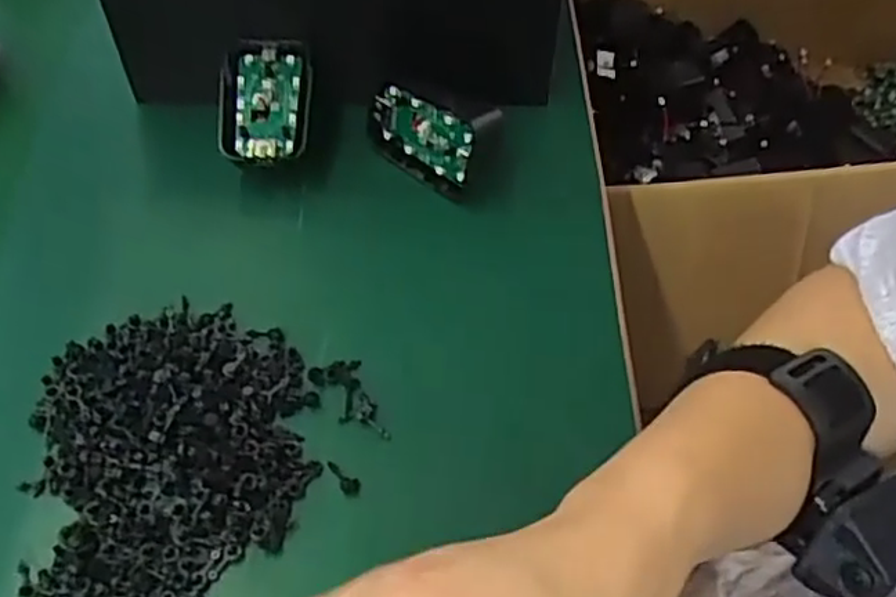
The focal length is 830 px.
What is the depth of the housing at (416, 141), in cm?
42.5
